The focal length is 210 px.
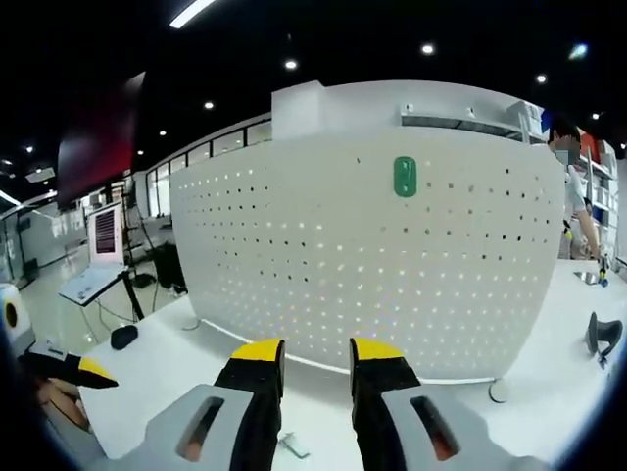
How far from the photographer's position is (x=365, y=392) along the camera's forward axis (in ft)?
0.20

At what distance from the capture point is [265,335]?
0.36 metres

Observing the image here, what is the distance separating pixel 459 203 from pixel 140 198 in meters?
6.62

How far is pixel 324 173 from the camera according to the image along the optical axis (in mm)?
236

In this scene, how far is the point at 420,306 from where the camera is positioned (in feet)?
0.76

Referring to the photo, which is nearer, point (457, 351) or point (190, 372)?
point (457, 351)

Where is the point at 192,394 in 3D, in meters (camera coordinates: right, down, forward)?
(-0.042, 0.051, 0.046)

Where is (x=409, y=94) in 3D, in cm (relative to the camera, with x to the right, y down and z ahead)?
(119.7, -189.8, 196.0)

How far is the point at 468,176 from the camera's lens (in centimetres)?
17.2

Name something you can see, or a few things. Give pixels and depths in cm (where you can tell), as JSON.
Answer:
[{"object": "person", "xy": [568, 186]}, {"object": "pegboard", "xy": [372, 265], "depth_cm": 24.4}]

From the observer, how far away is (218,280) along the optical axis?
0.37 meters

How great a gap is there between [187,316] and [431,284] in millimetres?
577

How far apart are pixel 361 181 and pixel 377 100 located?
271.2 centimetres

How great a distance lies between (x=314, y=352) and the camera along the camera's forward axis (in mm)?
325

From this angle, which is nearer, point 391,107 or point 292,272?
point 292,272

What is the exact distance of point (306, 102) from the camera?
2.27 meters

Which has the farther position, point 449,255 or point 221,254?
point 221,254

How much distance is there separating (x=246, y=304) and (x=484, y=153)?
429 millimetres
